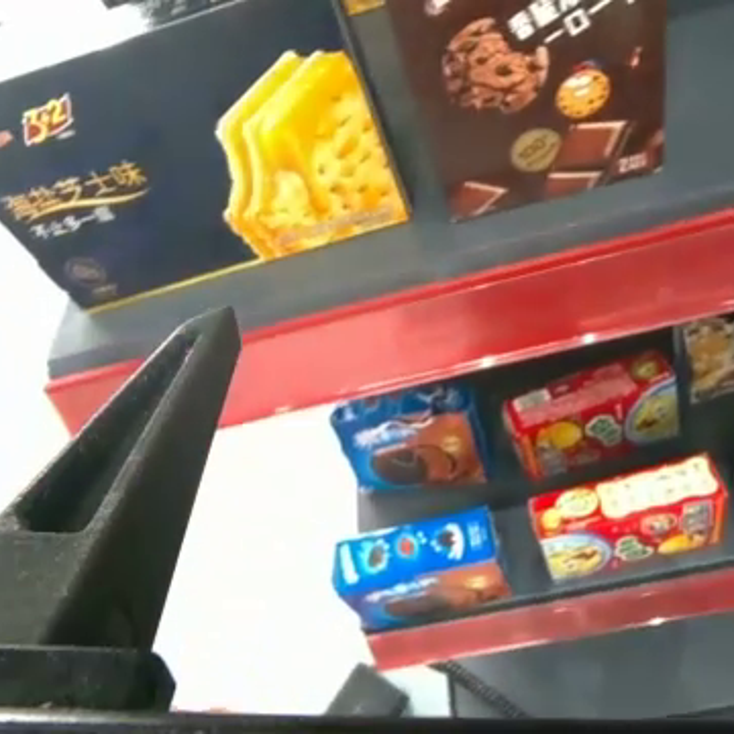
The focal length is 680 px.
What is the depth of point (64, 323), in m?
0.280
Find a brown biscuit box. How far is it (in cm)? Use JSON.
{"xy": [535, 72], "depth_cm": 21.1}
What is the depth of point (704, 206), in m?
0.236
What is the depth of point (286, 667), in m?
1.094
